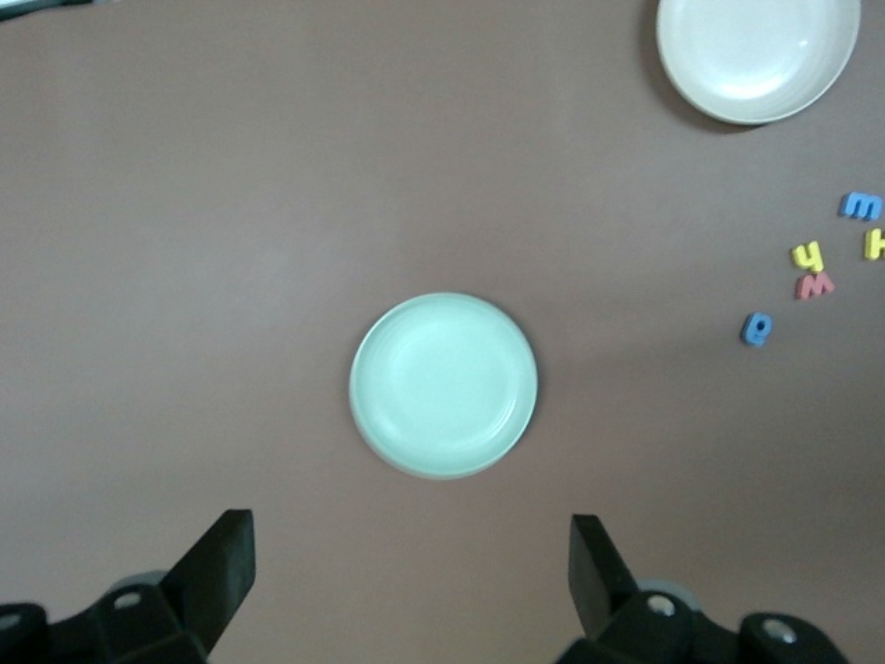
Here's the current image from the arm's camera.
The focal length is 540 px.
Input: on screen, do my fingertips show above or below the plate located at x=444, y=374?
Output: below
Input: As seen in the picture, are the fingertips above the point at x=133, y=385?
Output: no
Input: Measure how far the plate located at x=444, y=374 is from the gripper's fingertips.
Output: 0.438 m
